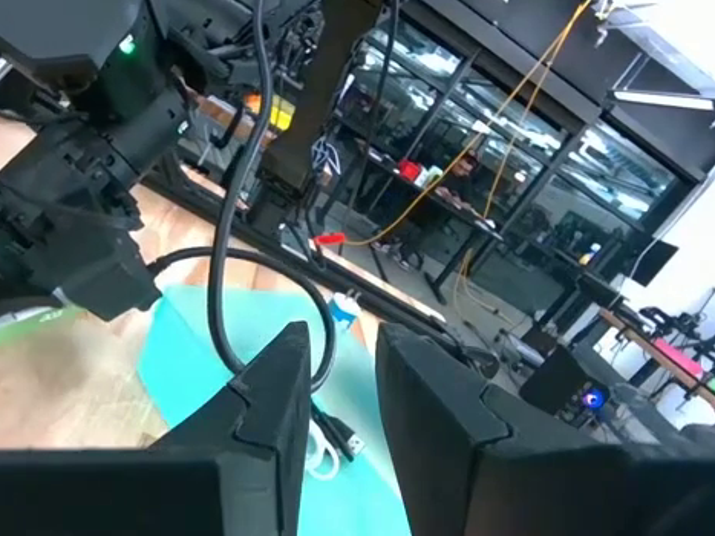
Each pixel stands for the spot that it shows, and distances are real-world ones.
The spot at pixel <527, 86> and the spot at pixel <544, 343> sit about 2.1 metres from each other.
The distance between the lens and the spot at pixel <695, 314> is 3.9 metres.
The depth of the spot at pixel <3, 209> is 0.2 metres.
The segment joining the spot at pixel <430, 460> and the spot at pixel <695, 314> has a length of 4.6 metres.
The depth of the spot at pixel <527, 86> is 4.3 metres.
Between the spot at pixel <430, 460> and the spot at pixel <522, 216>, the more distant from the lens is the spot at pixel <522, 216>.
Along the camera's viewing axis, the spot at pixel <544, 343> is 3.9 metres out.
